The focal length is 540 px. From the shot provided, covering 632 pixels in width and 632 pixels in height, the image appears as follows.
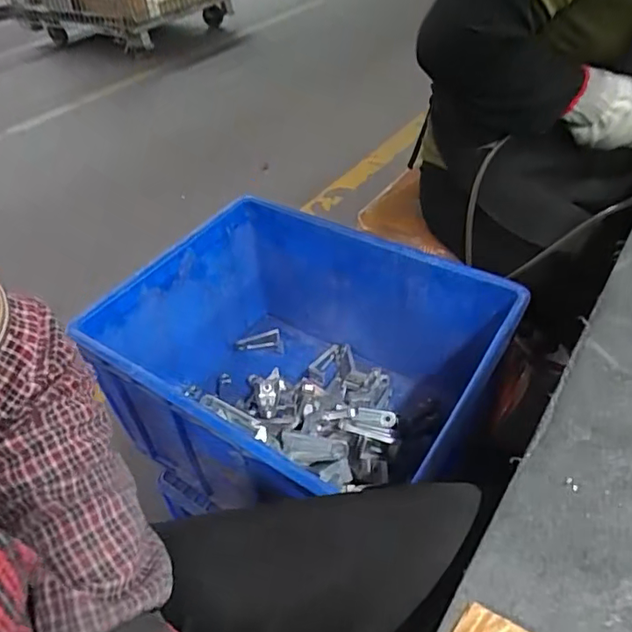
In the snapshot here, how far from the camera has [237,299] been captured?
1102mm

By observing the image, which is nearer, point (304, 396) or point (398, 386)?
point (304, 396)

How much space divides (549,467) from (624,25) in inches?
21.31

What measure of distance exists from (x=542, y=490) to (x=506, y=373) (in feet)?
2.878

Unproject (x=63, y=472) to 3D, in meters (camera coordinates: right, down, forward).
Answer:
(-0.155, 0.096, 0.330)

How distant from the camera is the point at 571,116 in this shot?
2.235 ft

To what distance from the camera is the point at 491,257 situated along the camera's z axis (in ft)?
2.713

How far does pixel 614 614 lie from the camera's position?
11.49 inches

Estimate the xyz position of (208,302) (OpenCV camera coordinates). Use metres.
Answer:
(-0.194, -0.025, 0.967)

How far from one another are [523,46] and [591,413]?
16.74 inches

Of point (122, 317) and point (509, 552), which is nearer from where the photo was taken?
point (509, 552)

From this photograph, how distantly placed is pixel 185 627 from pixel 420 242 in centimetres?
68.5

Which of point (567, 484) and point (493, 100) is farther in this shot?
point (493, 100)

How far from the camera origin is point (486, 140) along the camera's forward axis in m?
0.761

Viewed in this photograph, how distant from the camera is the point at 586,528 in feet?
1.069

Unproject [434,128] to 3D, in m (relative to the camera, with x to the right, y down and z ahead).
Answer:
(0.180, -0.283, 0.810)

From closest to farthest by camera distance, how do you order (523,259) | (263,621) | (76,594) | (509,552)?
(76,594)
(509,552)
(263,621)
(523,259)

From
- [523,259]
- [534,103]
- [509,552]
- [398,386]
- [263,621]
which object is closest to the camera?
[509,552]

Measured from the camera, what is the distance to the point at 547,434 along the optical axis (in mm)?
374

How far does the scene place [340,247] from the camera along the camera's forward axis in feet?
2.911

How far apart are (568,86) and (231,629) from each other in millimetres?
697

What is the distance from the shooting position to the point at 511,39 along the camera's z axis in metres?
0.564

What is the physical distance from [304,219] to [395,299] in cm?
20.4
